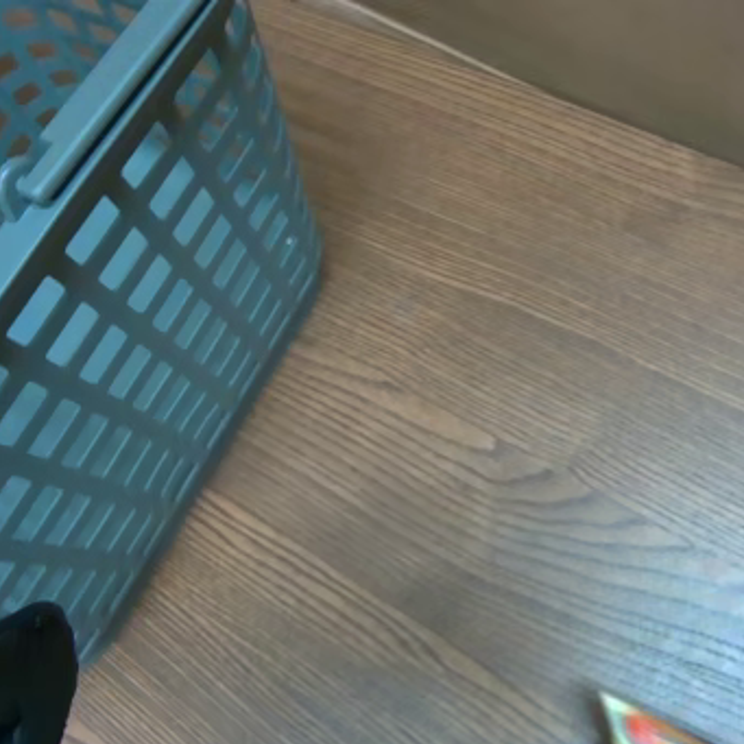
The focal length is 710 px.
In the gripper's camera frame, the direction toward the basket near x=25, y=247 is up.
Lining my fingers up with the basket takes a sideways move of 5.0 inches to the left.
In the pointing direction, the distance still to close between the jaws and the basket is 5.8 inches.
